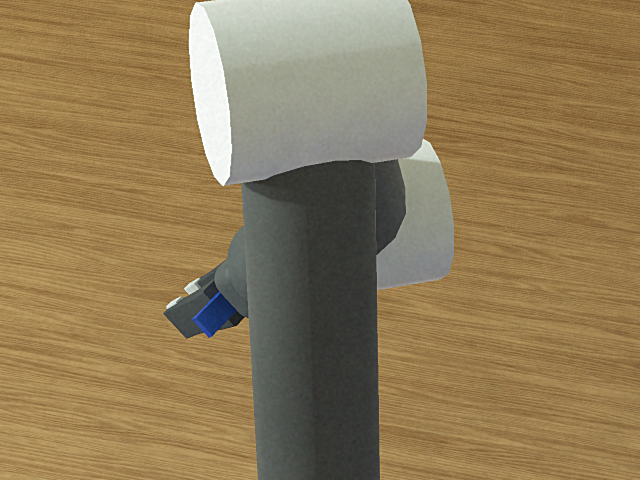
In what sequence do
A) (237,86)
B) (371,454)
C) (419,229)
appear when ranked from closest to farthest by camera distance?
1. (237,86)
2. (371,454)
3. (419,229)

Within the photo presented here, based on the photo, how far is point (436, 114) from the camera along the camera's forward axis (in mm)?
2734

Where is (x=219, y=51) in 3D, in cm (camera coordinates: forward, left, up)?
(72.1, 4.1, 7.6)

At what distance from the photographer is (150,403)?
88.33 inches

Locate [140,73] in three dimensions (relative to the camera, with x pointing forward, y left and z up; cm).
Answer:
(279.4, 28.1, 26.0)

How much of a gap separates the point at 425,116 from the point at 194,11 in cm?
10.8

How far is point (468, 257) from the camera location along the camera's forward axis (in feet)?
8.130

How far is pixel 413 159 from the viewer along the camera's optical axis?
3.069ft

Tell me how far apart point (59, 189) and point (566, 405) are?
0.802 meters

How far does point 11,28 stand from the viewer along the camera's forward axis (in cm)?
288.0

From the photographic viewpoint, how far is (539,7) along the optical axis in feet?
9.758

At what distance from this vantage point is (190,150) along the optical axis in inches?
104.18

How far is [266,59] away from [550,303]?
172.7 centimetres

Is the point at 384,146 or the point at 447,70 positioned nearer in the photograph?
the point at 384,146

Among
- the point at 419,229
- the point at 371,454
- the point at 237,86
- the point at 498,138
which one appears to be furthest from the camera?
the point at 498,138

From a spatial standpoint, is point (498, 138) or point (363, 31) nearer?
point (363, 31)

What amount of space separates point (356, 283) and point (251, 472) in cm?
140.0

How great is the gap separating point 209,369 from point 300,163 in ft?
5.132

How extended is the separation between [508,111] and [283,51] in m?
2.046

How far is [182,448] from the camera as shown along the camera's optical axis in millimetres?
2186

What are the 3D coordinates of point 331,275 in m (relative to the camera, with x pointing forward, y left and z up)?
(0.779, -0.005, -0.015)

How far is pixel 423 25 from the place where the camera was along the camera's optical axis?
292.2 cm
